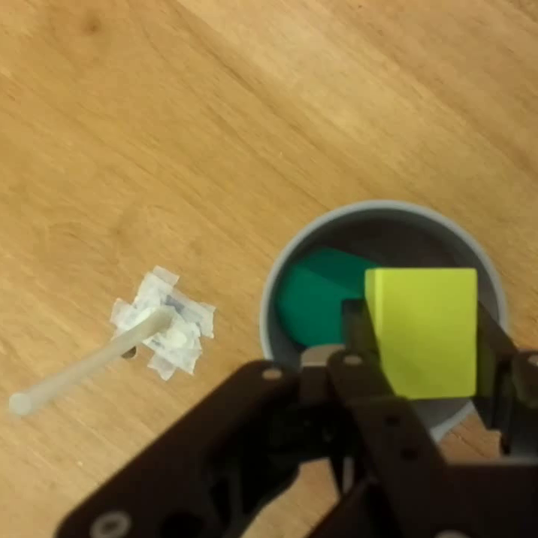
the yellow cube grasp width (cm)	2.8
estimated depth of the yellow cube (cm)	15.1
